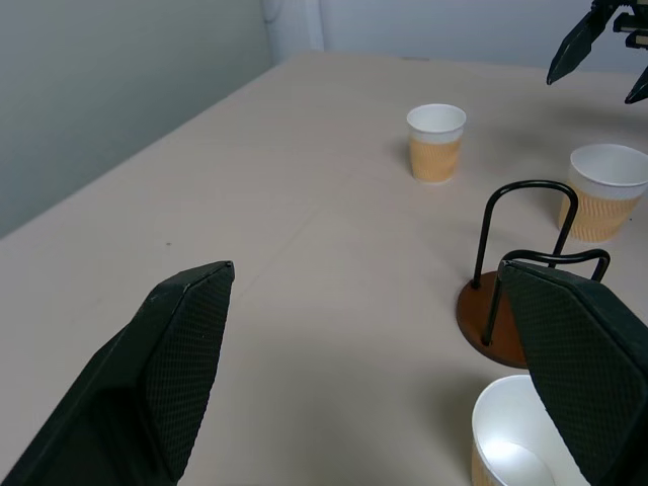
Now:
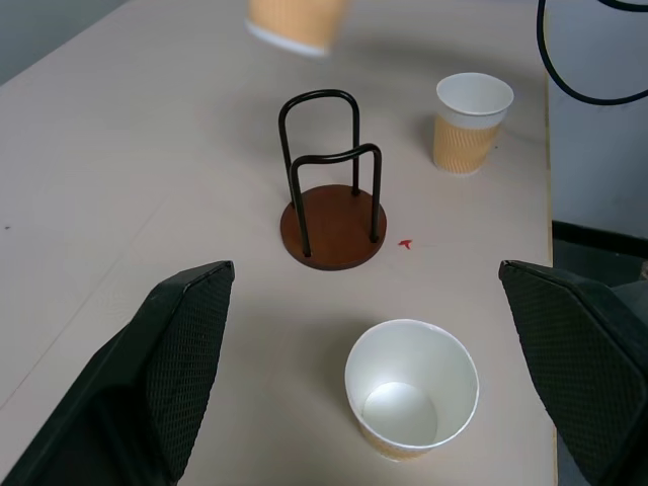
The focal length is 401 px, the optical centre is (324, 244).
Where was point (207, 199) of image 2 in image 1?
[332, 240]
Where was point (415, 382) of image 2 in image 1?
[535, 449]
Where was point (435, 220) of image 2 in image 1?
hidden
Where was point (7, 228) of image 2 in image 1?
[166, 244]
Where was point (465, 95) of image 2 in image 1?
[601, 165]
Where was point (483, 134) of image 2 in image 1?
[620, 205]
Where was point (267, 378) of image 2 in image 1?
[378, 414]
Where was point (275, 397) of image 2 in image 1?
[385, 435]
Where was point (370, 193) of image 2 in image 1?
hidden
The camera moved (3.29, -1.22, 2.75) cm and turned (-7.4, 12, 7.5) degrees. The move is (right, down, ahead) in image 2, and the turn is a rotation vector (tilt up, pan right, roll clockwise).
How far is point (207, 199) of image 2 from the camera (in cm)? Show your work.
Match in image 1: (332, 240)
Lens distortion: small
Without the rotation = (332, 240) rotated by (7.4, -12, -7.5) degrees = (243, 192)
Shift in x = 243 − 207 = 36 px
Pixels from centre = 243 − 324 = -81 px
Depth = (focal length × move right − pixels from centre × move ahead) ÷ shift = (401 × 3.29 − (-81) × 2.75) ÷ 36 = (1319.29 − (-222.75)) ÷ 36 = 1542.04 ÷ 36 = 42.8 cm
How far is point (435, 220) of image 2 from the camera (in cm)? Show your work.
Match in image 1: hidden, so can't triangulate
Depth by eye ≈ 39.4 cm
